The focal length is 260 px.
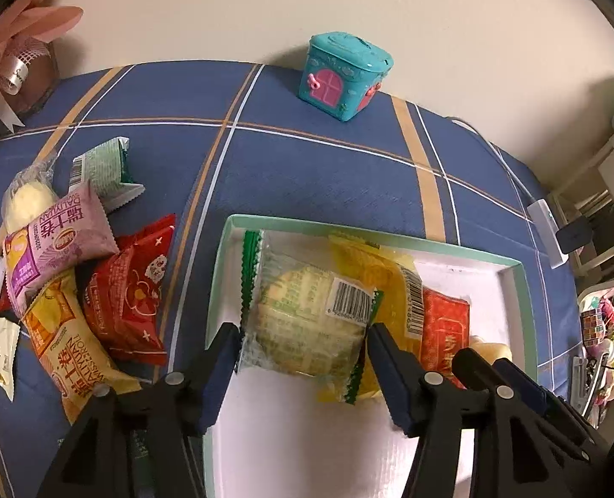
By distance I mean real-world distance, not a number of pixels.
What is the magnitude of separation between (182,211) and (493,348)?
26.2 cm

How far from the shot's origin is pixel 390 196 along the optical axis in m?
0.229

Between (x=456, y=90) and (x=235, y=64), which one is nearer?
(x=235, y=64)

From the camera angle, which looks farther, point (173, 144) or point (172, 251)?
point (173, 144)

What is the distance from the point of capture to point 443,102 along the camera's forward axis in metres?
0.330

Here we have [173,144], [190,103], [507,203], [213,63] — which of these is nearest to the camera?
[173,144]

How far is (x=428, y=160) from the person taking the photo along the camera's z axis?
273 mm

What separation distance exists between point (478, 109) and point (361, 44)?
0.845 ft

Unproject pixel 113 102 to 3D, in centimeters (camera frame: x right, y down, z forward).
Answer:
(-22.8, -17.9, 21.0)

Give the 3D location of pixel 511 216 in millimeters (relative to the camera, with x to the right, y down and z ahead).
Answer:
(294, -51, 288)

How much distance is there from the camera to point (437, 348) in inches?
6.45

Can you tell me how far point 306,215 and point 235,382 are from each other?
12.9 centimetres

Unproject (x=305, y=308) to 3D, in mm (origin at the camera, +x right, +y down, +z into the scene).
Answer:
(0, 25, 107)

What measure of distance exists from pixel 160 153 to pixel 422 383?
0.242 meters

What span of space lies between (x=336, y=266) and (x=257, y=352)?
0.081 metres

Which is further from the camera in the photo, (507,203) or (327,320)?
(507,203)

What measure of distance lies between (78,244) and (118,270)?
1.75 inches

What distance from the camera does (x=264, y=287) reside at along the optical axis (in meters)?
0.107

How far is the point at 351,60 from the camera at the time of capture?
0.196 meters

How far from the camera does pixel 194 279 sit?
15.9 cm

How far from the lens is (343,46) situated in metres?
0.198

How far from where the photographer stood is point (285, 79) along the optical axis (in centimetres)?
28.1

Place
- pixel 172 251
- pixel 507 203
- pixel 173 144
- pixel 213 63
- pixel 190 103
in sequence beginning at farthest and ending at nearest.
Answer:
pixel 507 203 → pixel 213 63 → pixel 190 103 → pixel 173 144 → pixel 172 251
